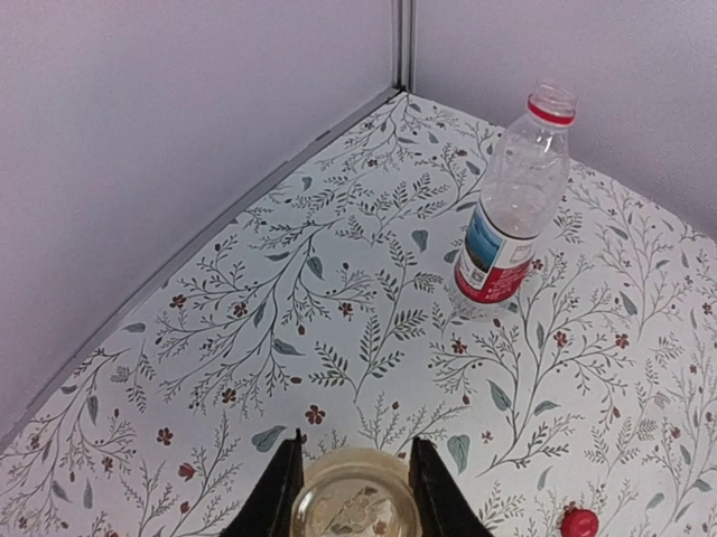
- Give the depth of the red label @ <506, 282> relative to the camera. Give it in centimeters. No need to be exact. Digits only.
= 30
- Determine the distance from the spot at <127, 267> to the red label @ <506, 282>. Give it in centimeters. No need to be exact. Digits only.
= 39
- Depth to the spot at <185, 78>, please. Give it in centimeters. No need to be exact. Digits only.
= 33
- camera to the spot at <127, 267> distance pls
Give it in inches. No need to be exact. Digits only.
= 15
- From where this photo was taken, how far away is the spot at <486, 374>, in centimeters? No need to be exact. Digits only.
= 32
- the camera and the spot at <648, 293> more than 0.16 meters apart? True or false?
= True.
